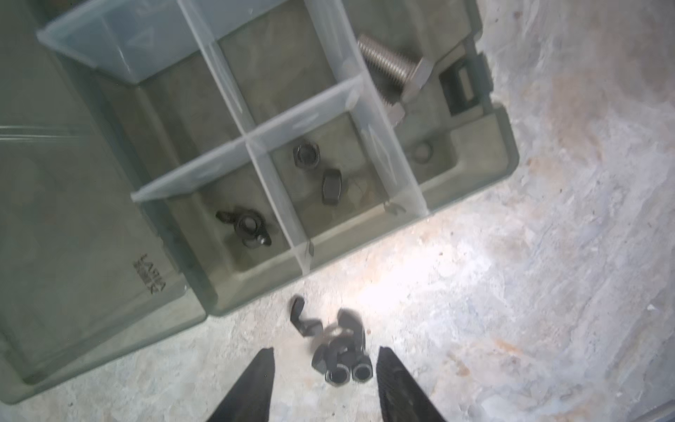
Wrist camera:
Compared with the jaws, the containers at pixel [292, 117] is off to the left.
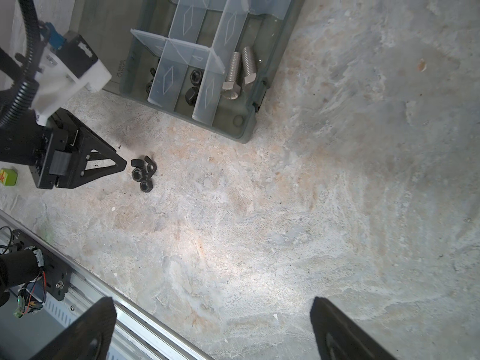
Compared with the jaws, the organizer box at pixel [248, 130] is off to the right.
